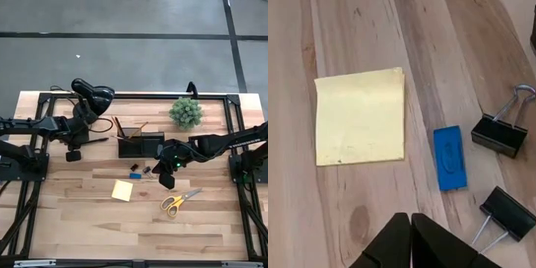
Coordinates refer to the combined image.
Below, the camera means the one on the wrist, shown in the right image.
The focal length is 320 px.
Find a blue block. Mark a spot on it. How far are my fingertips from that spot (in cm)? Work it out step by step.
Where the fingertips would meet: at (413, 225), depth ~ 10.9 cm
Blue block: at (450, 157), depth ~ 22.9 cm
Forward = object depth - fingertip depth = 22.9 - 10.9 = 12.0 cm
Right of the fingertips ~ 3.8 cm
Down from the fingertips ~ -2.8 cm
Total distance = sqrt(forward**2 + right**2 + down**2) = sqrt(12.0**2 + 3.8**2 + (-2.8)**2) = 12.9 cm
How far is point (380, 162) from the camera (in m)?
0.25
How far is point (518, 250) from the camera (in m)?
0.20
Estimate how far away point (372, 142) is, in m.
0.26
